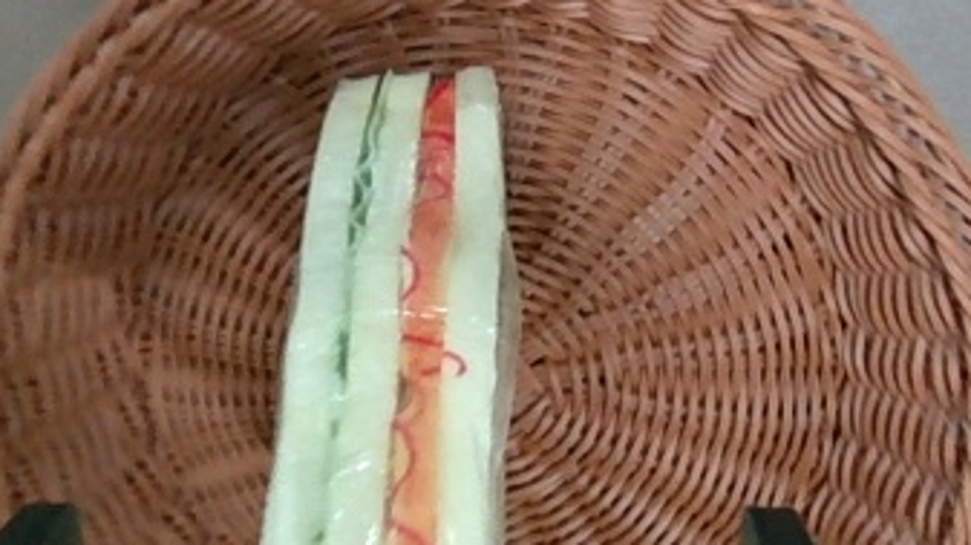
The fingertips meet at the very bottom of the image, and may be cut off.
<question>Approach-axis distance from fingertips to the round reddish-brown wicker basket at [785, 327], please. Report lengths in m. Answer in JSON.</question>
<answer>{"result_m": 0.165}</answer>
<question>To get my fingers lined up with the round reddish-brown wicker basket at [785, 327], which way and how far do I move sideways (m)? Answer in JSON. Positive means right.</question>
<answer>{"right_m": 0.096}</answer>
